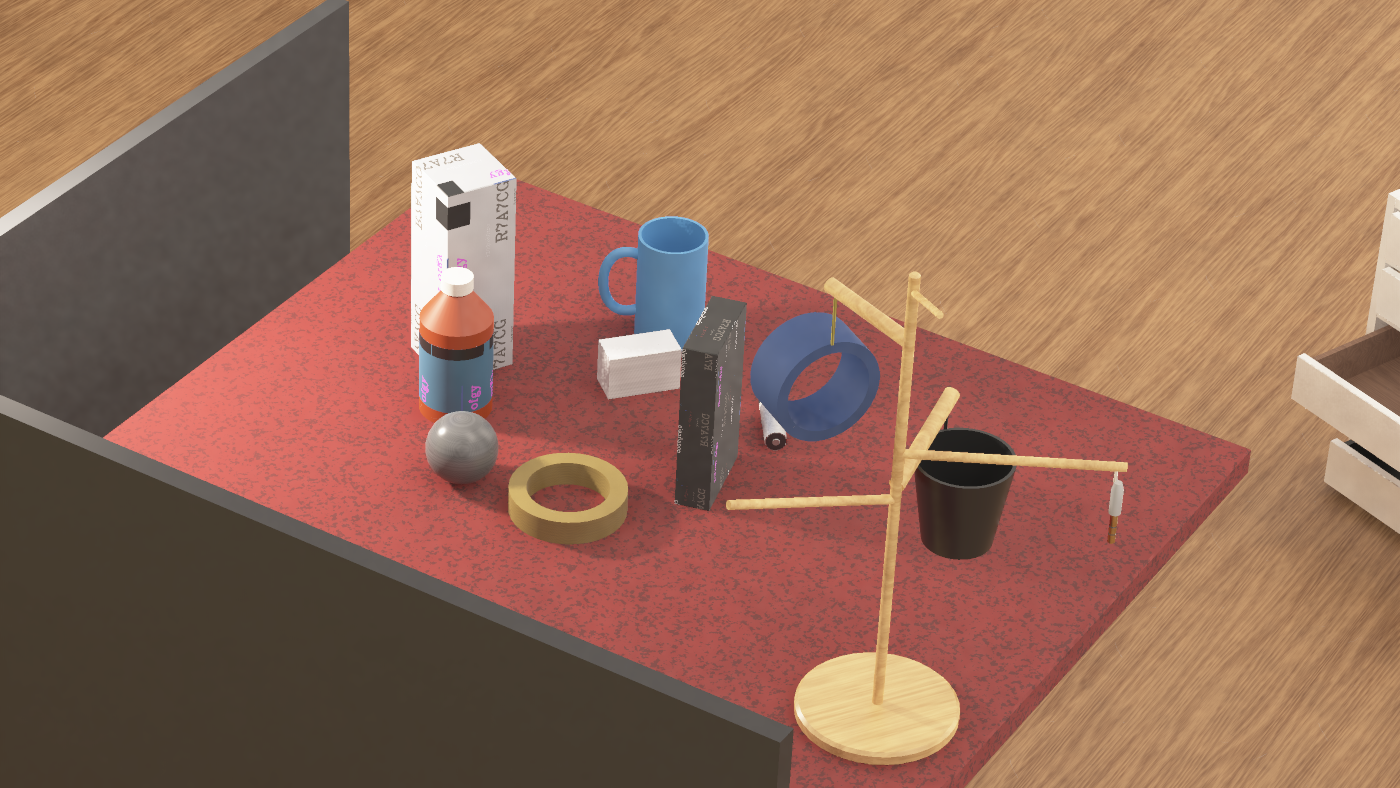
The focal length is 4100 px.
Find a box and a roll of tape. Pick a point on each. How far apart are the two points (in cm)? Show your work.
Box: pixel (465, 235), depth ≈ 378.7 cm
Roll of tape: pixel (830, 400), depth ≈ 342.1 cm
Gap across the image ≈ 35.9 cm
Depth gap = 378.7 − 342.1 = 36.6 cm
Total distance = √(gap across the image² + depth gap²) = √(35.9² + 36.6²) = 51.3 cm
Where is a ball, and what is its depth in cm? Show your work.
Location: (462, 447)
Opposite edges: (425, 447), (498, 447)
Size in the image = 498 − 425 = 73 px
True size ≈ 6.6 cm
Distance from the camera = focal length × true size / size in the image = 4100 × 6.6 / 73 = 370.7 cm
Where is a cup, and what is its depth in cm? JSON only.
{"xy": [962, 494], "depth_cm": 335.7}
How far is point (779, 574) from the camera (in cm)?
364.7
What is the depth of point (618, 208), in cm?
586.0
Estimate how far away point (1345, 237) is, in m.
5.882
